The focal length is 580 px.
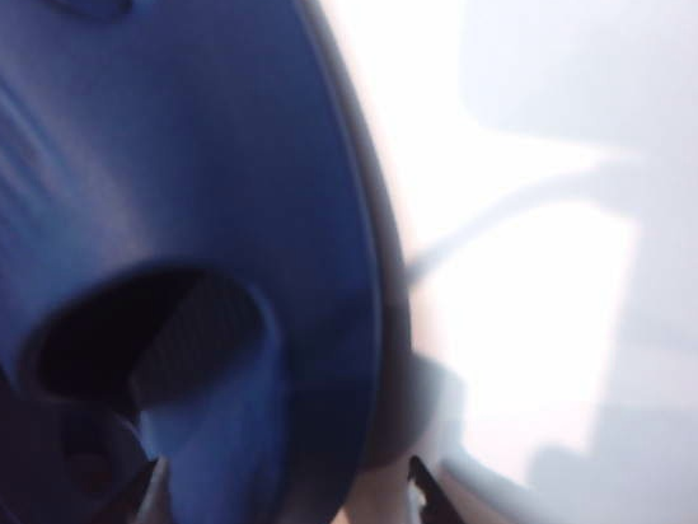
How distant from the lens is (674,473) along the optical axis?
7.2 centimetres

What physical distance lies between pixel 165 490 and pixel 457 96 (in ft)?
0.25

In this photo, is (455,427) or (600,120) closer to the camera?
(600,120)

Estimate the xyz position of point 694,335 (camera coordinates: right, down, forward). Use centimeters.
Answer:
(3.9, 0.8, 6.6)

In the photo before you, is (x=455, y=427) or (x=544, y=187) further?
(x=455, y=427)

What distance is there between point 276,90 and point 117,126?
2.4 cm

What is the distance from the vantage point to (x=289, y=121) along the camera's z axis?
0.287ft

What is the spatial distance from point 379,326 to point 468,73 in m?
0.04

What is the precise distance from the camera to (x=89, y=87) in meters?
0.08

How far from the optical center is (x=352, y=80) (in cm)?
9.6

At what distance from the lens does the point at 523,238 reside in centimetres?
8.0

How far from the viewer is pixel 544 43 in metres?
0.07

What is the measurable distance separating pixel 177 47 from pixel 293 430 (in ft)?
0.21

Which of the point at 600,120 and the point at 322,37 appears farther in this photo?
the point at 322,37

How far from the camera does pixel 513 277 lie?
83 millimetres

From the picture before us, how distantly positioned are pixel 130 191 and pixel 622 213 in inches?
2.63

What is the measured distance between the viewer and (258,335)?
0.10m

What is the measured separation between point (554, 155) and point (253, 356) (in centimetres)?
6.1

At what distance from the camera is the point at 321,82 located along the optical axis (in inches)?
3.51

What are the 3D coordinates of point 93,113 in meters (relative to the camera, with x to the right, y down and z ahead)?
(-0.037, -0.021, 0.083)

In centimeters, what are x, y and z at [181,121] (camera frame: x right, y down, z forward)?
(-2.4, -2.0, 8.4)
